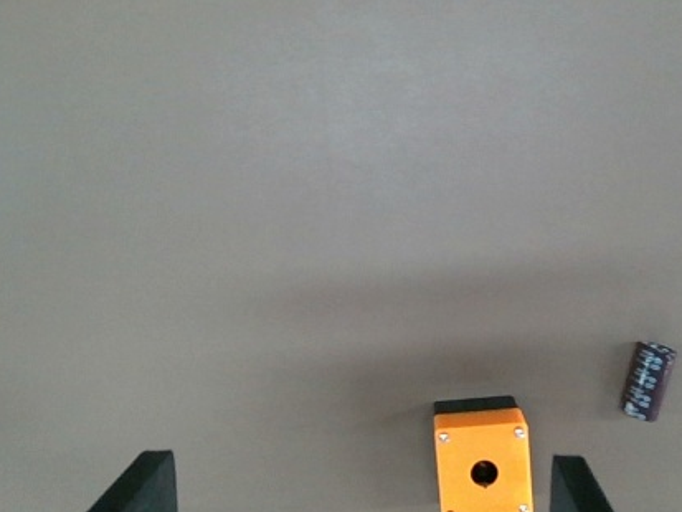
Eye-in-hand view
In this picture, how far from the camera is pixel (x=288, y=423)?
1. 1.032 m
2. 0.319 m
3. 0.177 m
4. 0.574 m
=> 4
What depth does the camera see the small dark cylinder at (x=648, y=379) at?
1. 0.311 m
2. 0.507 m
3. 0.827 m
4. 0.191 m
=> 2
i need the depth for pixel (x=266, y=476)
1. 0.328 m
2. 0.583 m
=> 2
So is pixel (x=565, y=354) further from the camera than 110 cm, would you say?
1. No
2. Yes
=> 1
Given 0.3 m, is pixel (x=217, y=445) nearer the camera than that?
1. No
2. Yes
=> 1
